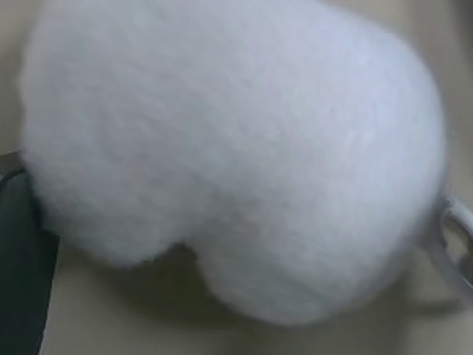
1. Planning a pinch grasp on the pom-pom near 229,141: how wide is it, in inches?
1.8 inches.
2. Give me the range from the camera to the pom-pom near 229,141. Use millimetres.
77 millimetres.
